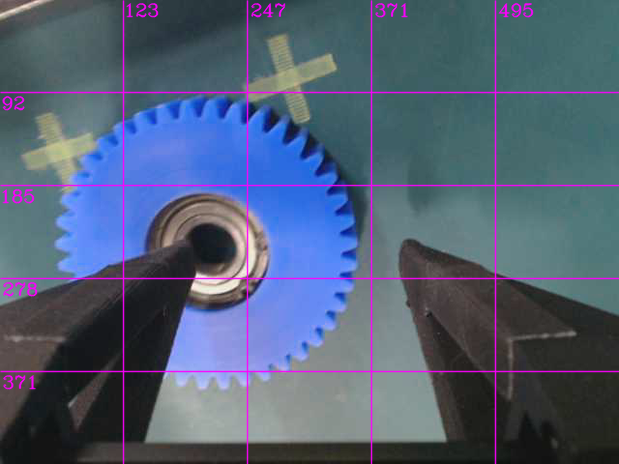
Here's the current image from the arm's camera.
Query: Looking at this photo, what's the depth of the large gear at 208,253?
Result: Approximately 18.5 cm
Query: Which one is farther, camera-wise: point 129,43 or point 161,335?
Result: Point 129,43
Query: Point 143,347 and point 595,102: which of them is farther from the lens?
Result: Point 595,102
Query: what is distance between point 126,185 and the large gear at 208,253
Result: Approximately 3.1 cm
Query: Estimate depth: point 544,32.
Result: Approximately 17.5 cm
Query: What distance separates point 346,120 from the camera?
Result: Approximately 18.3 cm
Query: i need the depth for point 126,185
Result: Approximately 17.1 cm
